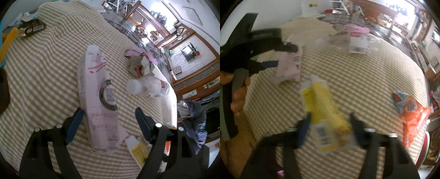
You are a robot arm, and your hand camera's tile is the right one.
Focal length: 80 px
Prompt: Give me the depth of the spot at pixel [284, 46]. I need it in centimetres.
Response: 11.8 centimetres

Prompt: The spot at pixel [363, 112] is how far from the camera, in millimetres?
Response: 137 millimetres

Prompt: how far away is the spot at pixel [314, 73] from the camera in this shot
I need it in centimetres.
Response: 17.6 centimetres

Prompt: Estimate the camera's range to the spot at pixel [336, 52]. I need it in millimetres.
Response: 204 millimetres

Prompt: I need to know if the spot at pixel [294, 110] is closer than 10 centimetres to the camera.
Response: no

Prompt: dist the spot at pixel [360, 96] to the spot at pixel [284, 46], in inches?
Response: 6.6 inches

